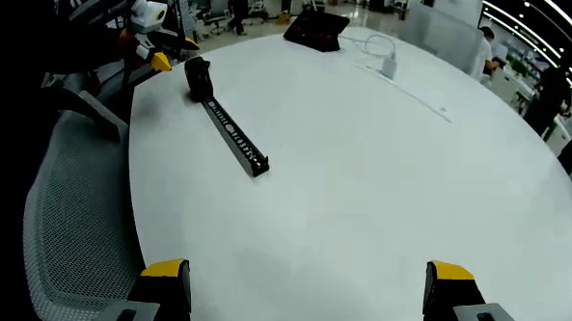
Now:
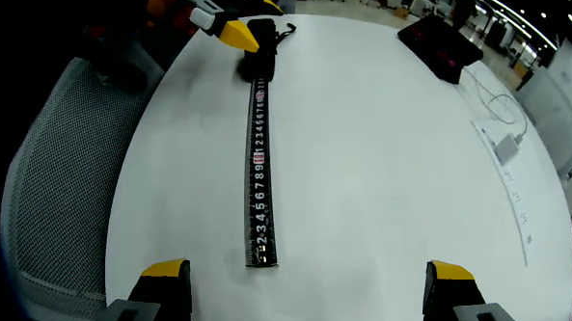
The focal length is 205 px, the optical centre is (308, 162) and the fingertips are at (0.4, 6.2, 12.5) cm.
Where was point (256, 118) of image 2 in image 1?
[221, 122]
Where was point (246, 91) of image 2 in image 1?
[200, 108]
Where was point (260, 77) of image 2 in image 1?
[205, 95]
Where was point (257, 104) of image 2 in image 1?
[215, 112]
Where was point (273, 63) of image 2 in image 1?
[210, 81]
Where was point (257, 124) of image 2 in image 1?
[226, 127]
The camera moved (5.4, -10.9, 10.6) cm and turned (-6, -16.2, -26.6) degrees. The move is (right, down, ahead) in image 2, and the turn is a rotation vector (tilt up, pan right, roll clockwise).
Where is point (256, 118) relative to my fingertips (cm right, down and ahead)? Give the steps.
Same point in image 1: (221, 122)
Lens distortion: too large to triangulate
Depth: about 22.5 cm
Right of the camera: about -5.9 cm
Down from the camera: about -5.1 cm
Offset = (right, down, depth) - fingertips = (-5.9, -5.1, 22.5) - (0.4, 6.2, 12.5) = (-6.3, -11.3, 10.0) cm
If I closed now, would that point be between the fingertips? no
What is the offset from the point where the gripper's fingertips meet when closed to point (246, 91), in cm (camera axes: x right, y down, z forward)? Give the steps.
Same point in image 1: (200, 108)
Lens distortion: too large to triangulate
Depth: about 26.8 cm
Right of the camera: about -8.7 cm
Down from the camera: about -10.1 cm
Offset = (right, down, depth) - fingertips = (-8.7, -10.1, 26.8) - (0.4, 6.2, 12.5) = (-9.1, -16.3, 14.3) cm
If I closed now, would that point be between the fingertips? no
